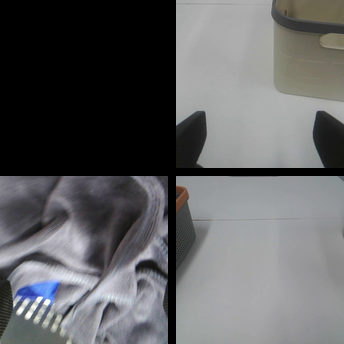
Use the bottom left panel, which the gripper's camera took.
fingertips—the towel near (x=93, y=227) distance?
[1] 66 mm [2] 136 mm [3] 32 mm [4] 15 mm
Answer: 1
